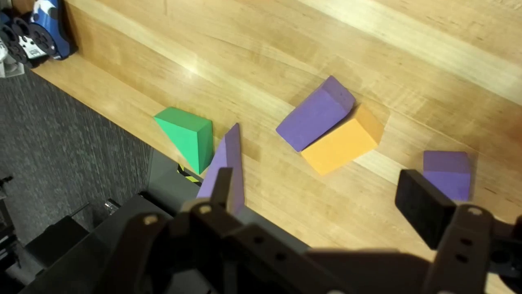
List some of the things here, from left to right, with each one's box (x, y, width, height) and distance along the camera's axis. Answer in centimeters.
- blue toy car: [29, 0, 46, 60], 40.9 cm
- green block: [155, 107, 58, 67], 39.2 cm
- purple block: [276, 76, 79, 76], 28.2 cm
- orange block: [301, 105, 83, 70], 28.2 cm
- purple block: [423, 151, 48, 50], 27.1 cm

